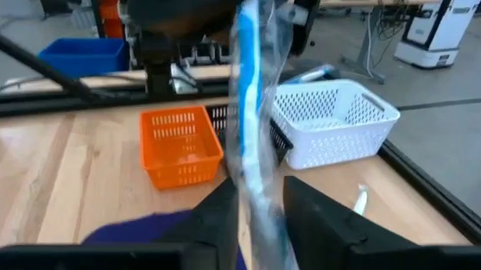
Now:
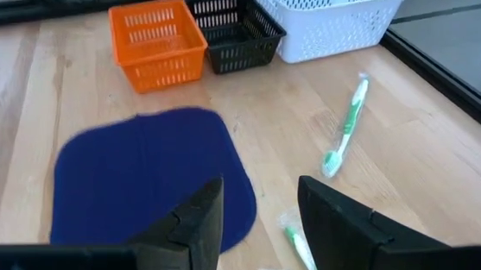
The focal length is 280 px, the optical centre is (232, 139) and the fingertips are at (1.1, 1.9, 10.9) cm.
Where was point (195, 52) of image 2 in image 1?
[212, 160]
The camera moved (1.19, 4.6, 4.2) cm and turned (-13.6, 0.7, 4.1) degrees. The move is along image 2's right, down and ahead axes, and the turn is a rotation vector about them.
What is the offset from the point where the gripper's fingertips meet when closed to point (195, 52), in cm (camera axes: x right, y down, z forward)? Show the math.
Match in image 1: (212, 160)
Lens distortion: small
Corrected for the turn = (212, 160) rotated by (13.6, -0.7, -4.1) degrees = (207, 95)
Parallax in y = 95 - 52 = 43 px
Pixels from centre = 95 - 139 = -44 px
Depth = (focal length * move down - pixels from centre * move ahead) / parallax = (280 * 4.6 - (-44) * 4.2) / 43 = (1288 - (-184.8)) / 43 = 1472.8 / 43 = 34.3 cm
Right of the camera = (x - centre x) * depth / focal length = (195 - 232) * 34.3 / 280 = -4.5 cm
Down from the camera = (y - centre y) * depth / focal length = (52 - 139) * 34.3 / 280 = -10.7 cm
From the fingertips = (right, down, depth) - fingertips = (-4.5, -10.7, 34.3) - (1.1, 1.9, 10.9) = (-5.6, -12.6, 23.4) cm
Between the fingers? no
